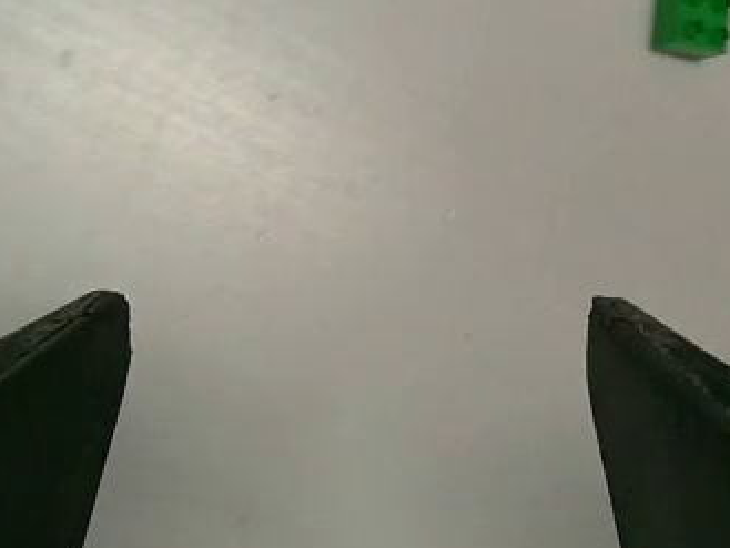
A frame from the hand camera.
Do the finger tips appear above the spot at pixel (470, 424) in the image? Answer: Yes.
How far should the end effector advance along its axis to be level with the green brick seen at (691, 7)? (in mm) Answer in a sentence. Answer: For the fingertips to be even with the green brick seen at (691, 7), the arm must advance 254 millimetres.
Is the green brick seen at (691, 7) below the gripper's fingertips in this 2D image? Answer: No.
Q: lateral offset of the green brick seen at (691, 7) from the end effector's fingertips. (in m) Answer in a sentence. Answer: Relative to the jaws, the side-to-side position of the green brick seen at (691, 7) is 0.147 metres right.
